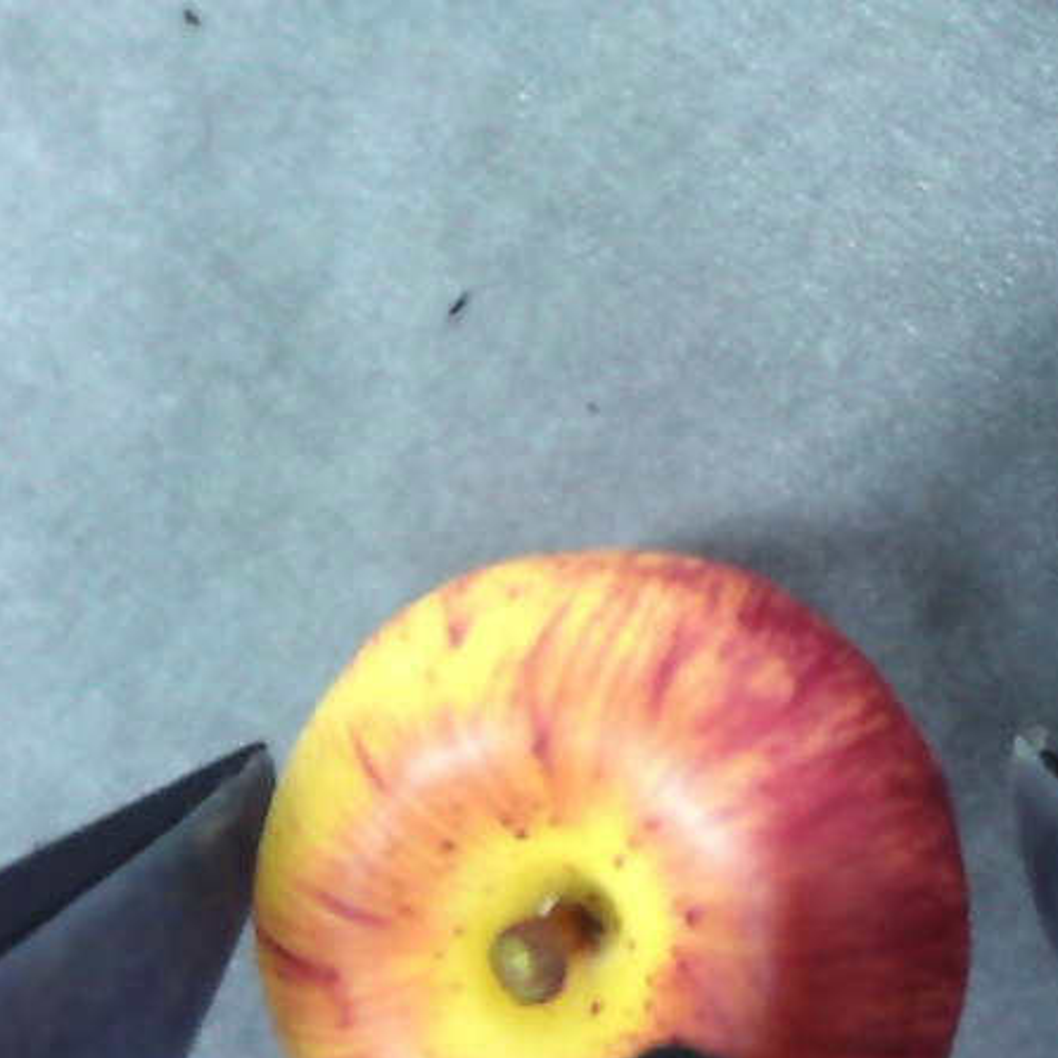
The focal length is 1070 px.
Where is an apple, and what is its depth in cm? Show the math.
Pixel: (608, 807)
Edge pixels: (262, 844), (957, 844)
Span in pixels = 957 - 262 = 695 px
Actual span: about 6.4 cm
Depth = focal length * actual span / span in pixels = 1070 * 6.4 / 695 = 9.9 cm
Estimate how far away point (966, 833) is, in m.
0.127
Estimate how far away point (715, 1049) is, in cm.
8.5
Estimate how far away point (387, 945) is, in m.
0.091
